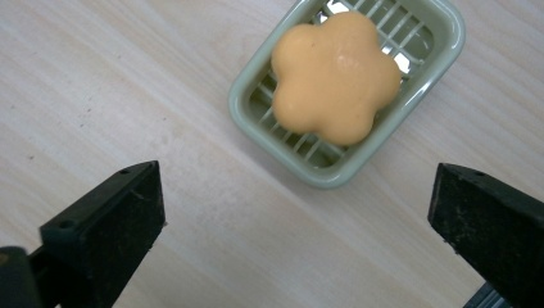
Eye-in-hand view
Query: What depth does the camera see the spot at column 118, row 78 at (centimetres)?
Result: about 19.2 cm
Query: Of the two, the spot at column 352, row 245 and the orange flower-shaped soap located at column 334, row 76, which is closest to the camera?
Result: the orange flower-shaped soap located at column 334, row 76
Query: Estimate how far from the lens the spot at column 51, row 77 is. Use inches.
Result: about 7.7 in
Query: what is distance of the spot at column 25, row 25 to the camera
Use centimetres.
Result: about 19.3 cm
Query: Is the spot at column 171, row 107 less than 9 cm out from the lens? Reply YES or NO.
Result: NO
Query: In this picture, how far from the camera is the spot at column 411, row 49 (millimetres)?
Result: about 175 mm
